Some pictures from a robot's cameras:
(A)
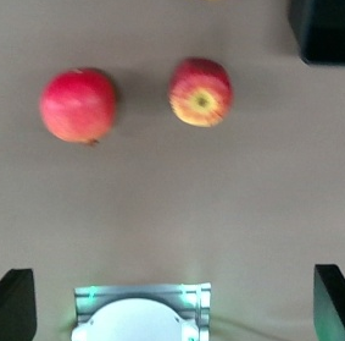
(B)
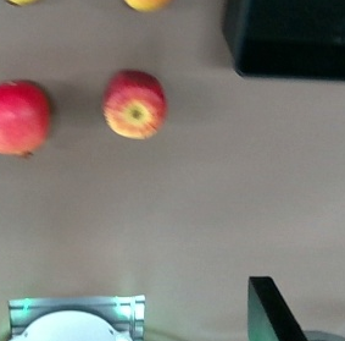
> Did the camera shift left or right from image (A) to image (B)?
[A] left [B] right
B
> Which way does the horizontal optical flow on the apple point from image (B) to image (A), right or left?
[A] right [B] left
A
